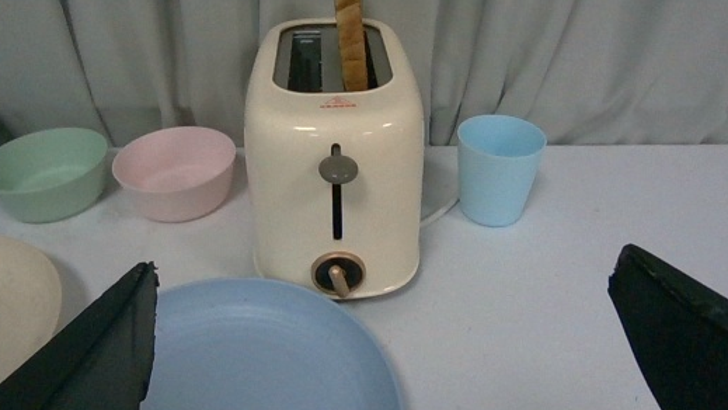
Give the sideways, vertical and forward/back distances from the fingertips to the light blue plate near x=270, y=378. (Unit: inches) Answer: 1.6 in left, 10.2 in down, 6.7 in forward
Would you say the toaster near x=335, y=155 is less than 7 in from the gripper's fingertips? Answer: no
